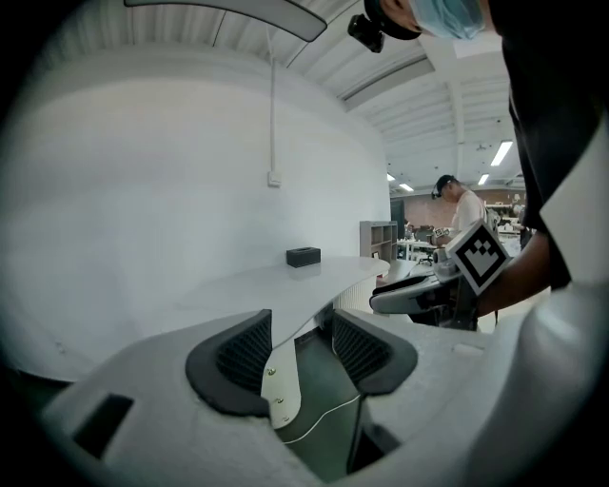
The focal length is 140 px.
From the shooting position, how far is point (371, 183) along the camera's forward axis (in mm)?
1668

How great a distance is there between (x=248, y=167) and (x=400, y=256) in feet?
14.564

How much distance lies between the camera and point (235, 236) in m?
0.775

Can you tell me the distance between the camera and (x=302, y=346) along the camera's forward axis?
3.484ft

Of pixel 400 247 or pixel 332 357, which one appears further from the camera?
pixel 400 247

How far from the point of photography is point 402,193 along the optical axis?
4.803 metres

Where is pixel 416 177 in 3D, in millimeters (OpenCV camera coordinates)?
(3658, -2121, 3788)

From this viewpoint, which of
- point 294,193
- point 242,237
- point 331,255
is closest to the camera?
point 242,237

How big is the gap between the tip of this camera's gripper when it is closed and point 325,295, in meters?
0.443

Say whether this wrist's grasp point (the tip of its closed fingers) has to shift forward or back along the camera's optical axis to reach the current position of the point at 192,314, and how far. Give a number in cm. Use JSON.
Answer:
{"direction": "forward", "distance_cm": 27.3}

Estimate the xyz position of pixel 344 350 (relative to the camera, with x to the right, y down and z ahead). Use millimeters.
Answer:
(26, 71, 79)

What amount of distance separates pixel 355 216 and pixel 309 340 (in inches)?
51.05

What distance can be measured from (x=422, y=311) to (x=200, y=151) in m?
1.044

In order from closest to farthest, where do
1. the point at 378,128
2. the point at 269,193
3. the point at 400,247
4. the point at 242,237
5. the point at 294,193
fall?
the point at 242,237 → the point at 269,193 → the point at 294,193 → the point at 378,128 → the point at 400,247

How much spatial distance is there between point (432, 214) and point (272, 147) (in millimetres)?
6289

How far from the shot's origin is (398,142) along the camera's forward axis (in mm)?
2124

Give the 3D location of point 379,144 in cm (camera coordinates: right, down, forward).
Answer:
(116.5, -153.6, 184.9)

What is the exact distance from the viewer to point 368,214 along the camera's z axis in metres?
1.630

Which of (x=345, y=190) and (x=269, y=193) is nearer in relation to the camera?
(x=269, y=193)

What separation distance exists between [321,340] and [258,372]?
1.337 meters

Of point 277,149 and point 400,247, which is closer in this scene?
point 277,149

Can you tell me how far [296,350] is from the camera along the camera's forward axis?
1.019m

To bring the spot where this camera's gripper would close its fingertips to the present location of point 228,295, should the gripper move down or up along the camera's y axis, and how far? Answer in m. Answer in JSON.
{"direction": "down", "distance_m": 0.168}

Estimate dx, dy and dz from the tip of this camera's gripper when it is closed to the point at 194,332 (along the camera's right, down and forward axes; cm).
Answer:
(-5.7, -1.3, -6.2)

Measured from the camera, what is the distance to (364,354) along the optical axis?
62mm

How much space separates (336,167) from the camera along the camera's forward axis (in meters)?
1.248

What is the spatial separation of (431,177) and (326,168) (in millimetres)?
4847
